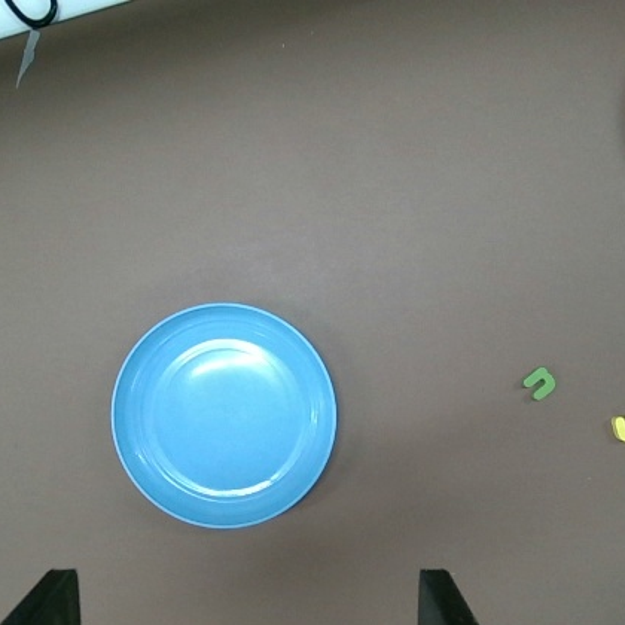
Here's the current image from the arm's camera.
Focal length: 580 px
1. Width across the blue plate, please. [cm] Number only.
19.7
